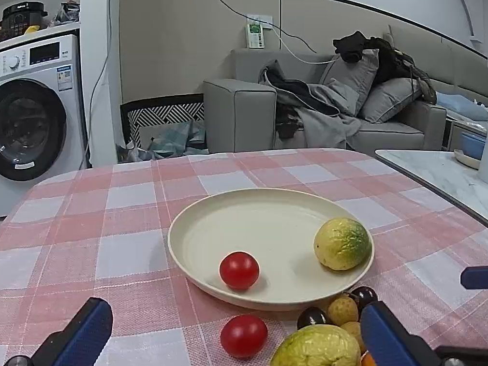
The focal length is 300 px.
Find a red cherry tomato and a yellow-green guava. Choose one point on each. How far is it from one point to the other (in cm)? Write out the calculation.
Red cherry tomato: pixel (238, 270), depth ≈ 23.3 cm
Yellow-green guava: pixel (342, 244), depth ≈ 24.1 cm
Gap in the image plane ≈ 9.0 cm
Depth gap = 24.1 - 23.3 = 0.8 cm
Total distance = √(gap in the image plane² + depth gap²) = √(9.0² + 0.8²) = 9.0 cm
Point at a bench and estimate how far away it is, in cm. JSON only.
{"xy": [127, 250], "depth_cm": 29.9}
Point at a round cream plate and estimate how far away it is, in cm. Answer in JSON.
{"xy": [243, 221], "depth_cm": 34.2}
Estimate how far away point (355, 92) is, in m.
1.45
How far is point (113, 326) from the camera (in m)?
0.21
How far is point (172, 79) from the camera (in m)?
1.70
